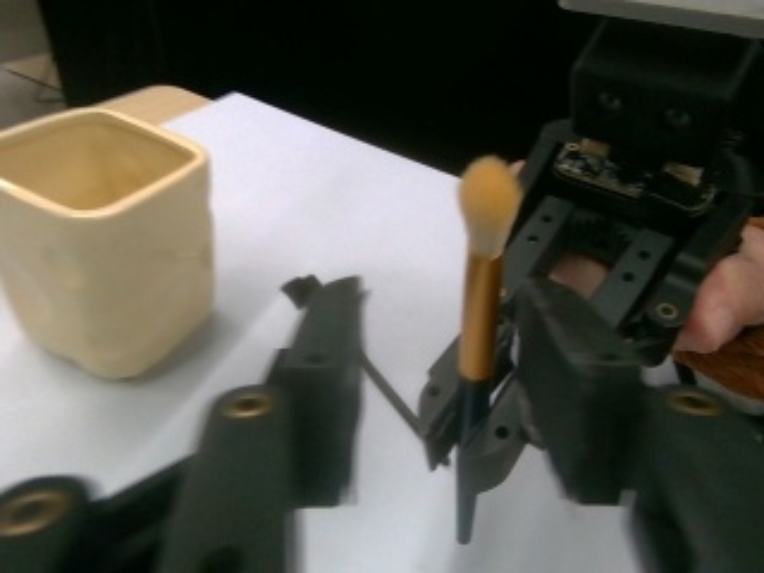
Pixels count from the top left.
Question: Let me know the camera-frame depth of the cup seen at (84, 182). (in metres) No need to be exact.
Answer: 0.28 metres.

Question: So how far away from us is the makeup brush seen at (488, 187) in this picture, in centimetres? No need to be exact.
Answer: It's about 8 centimetres away.

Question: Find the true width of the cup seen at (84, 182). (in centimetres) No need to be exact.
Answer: Around 10 centimetres across.

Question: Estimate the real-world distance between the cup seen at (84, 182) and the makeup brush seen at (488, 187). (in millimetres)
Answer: Straight line: 276 millimetres.

